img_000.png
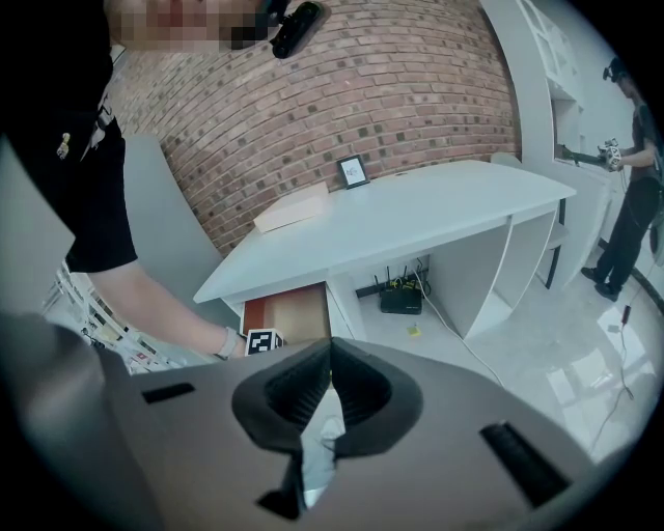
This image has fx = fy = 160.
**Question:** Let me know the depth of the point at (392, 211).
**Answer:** 334 millimetres

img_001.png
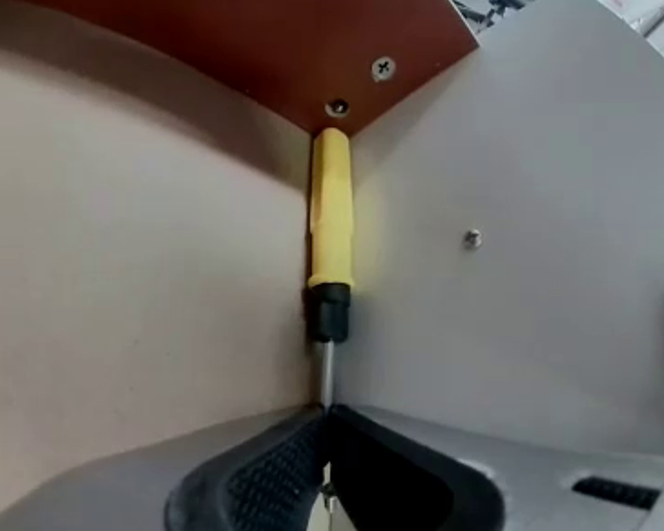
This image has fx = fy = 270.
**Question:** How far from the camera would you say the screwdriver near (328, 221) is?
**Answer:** 135 millimetres

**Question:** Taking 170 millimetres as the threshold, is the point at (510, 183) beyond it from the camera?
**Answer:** No

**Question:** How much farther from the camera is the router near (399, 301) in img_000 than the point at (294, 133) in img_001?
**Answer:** 760 millimetres

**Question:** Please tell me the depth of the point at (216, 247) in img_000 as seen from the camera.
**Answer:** 866 millimetres

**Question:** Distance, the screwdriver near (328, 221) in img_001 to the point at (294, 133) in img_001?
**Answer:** 59 millimetres

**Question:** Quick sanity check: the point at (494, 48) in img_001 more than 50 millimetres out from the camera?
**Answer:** Yes

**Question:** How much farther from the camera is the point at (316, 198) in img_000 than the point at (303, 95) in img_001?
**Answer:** 320 millimetres

